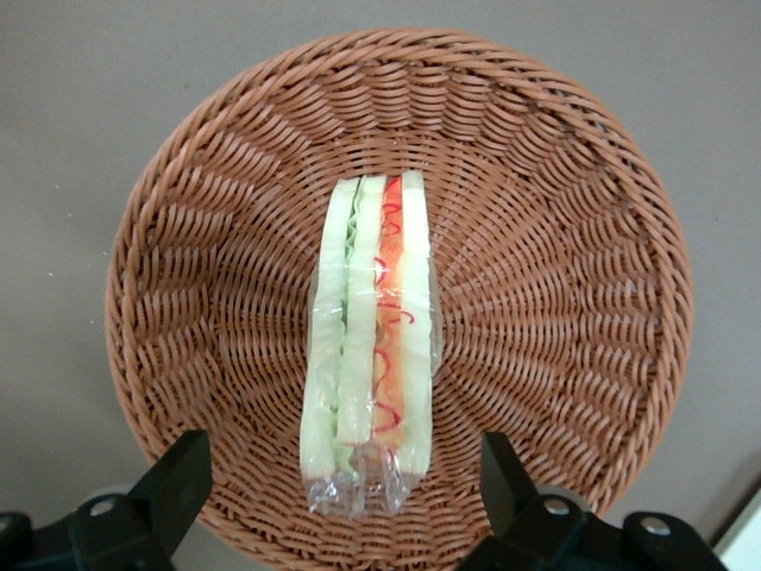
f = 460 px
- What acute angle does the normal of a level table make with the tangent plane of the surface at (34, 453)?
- 90°.
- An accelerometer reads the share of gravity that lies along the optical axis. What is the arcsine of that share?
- 81°.
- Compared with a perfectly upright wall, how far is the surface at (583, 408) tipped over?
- 27°.
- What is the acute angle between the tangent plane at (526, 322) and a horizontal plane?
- 6°.
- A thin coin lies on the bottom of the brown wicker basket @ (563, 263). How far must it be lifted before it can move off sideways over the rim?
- 4.9 centimeters.
